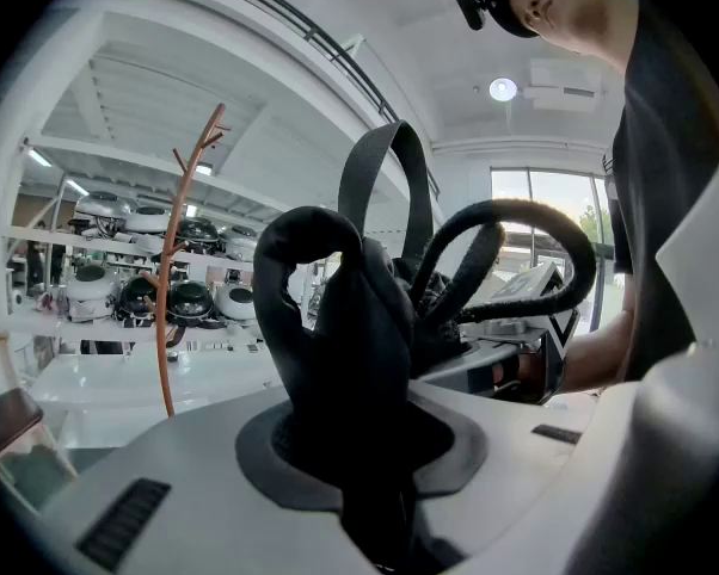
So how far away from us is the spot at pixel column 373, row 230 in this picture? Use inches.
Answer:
~191.2 inches
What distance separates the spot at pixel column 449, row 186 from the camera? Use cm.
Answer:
~385.0 centimeters
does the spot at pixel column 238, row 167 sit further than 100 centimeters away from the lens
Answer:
yep
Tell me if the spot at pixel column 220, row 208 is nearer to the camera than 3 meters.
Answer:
yep
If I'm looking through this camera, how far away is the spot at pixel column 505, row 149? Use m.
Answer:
~2.810 meters
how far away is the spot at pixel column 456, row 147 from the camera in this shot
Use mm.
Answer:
~3393 millimeters
